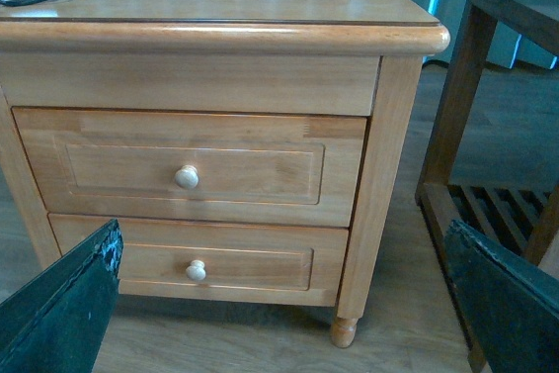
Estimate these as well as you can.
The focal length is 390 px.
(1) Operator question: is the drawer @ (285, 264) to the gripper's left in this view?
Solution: no
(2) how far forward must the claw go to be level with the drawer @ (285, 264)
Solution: ~27.9cm
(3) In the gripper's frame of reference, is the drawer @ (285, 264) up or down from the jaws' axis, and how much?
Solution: 31.8cm down
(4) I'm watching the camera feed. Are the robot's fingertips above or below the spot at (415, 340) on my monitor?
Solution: above
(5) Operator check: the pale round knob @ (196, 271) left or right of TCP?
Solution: left
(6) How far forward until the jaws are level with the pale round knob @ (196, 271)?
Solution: ~27.2cm
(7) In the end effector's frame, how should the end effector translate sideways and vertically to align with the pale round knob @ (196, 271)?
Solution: 6.9cm left and 32.3cm down
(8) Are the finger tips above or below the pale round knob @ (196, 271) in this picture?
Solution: above
